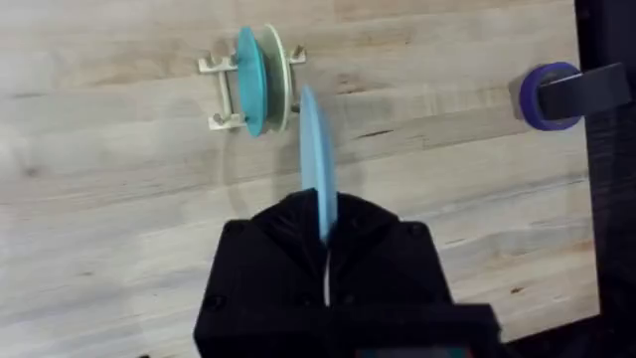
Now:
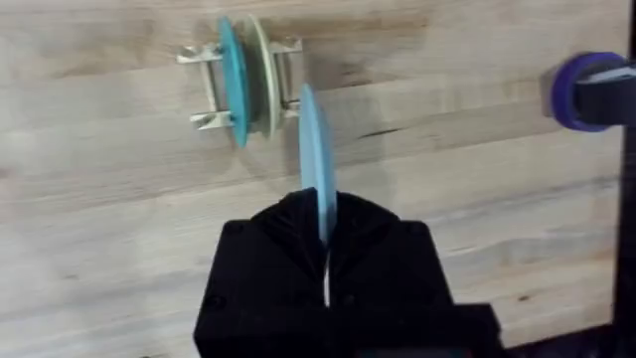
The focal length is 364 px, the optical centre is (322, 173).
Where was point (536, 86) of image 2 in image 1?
[505, 92]
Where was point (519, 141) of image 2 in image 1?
[496, 141]
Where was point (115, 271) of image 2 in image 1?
[133, 267]
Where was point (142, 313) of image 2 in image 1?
[156, 310]
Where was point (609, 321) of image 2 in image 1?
[599, 313]
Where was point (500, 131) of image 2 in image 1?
[479, 132]
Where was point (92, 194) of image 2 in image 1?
[116, 191]
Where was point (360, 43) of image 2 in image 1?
[353, 57]
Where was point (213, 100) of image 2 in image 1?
[228, 105]
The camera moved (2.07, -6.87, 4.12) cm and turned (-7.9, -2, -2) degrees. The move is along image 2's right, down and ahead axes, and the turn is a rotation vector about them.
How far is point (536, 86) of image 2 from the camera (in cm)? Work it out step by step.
Match in image 1: (505, 92)
Lens distortion: small
Without the rotation = (505, 92) rotated by (7.9, 2, 2) degrees = (533, 42)
Disparity in y = 42 - 86 = -44 px
Pixels from centre = 42 - 173 = -131 px
Depth = (focal length × move down - pixels from centre × move ahead) / disparity = (364 × (-6.87) - (-131) × 4.12) / (-44) = (-2500.68 - (-539.72)) / (-44) = -1960.96 / (-44) = 44.6 cm
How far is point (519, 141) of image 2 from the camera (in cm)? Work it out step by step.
Match in image 1: (496, 141)
Lens distortion: small
Without the rotation = (496, 141) rotated by (7.9, 2, 2) degrees = (518, 95)
Disparity in y = 95 - 141 = -46 px
Pixels from centre = 95 - 173 = -78 px
Depth = (focal length × move down - pixels from centre × move ahead) / disparity = (364 × (-6.87) - (-78) × 4.12) / (-46) = (-2500.68 - (-321.36)) / (-46) = -2179.32 / (-46) = 47.4 cm
